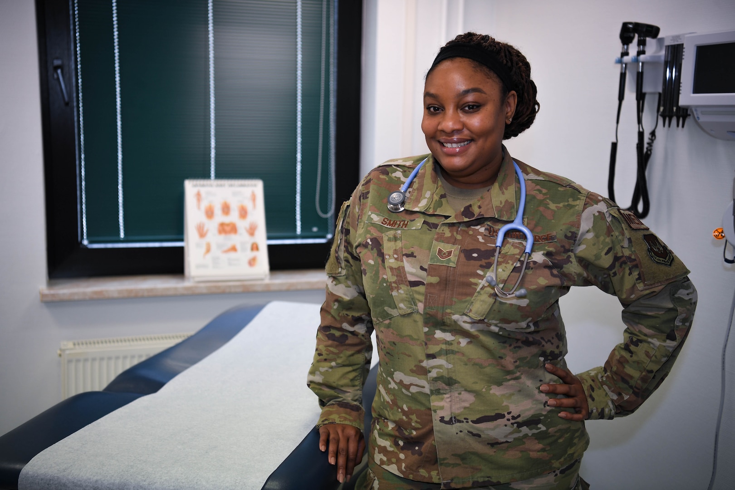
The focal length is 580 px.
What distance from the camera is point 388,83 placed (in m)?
2.55

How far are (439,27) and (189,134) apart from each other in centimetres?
120

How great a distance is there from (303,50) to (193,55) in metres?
0.49

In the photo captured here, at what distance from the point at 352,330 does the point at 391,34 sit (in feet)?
5.57

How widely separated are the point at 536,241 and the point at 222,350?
46.3 inches

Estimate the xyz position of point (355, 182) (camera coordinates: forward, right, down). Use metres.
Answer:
(2.87, -0.06, -0.31)

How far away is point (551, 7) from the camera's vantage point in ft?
7.02

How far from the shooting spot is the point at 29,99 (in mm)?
2246

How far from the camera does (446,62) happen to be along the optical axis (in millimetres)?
1077

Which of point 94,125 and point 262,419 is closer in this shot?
point 262,419

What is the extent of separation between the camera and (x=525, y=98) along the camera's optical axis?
3.69ft

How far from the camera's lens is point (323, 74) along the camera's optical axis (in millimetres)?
2738

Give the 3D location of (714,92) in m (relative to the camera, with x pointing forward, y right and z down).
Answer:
(1.41, 0.85, -0.37)

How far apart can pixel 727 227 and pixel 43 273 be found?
7.86 ft

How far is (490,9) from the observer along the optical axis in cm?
242

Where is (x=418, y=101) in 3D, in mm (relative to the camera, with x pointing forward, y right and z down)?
(2562, 224, -635)

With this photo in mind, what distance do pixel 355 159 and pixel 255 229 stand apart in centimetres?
61

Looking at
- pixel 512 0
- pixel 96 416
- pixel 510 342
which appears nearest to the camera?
pixel 510 342

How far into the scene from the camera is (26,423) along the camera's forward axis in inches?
54.6

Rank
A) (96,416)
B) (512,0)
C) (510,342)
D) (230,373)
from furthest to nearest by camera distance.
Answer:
(512,0) → (230,373) → (96,416) → (510,342)

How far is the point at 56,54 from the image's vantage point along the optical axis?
7.81 ft

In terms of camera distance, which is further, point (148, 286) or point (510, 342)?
point (148, 286)

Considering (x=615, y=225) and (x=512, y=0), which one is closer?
(x=615, y=225)
